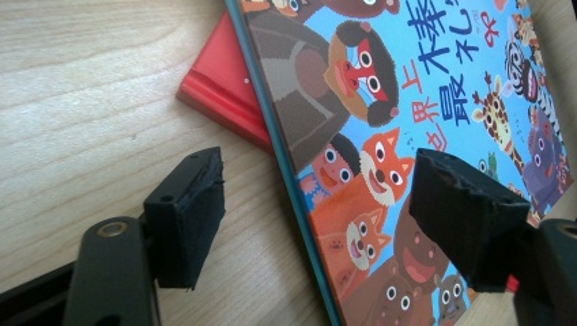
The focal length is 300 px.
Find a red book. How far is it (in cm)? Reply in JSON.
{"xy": [225, 84], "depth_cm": 10.1}
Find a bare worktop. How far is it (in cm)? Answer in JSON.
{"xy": [89, 87], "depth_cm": 8.8}
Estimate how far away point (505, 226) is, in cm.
6.6
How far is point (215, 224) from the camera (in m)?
0.08
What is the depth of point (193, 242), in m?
0.07
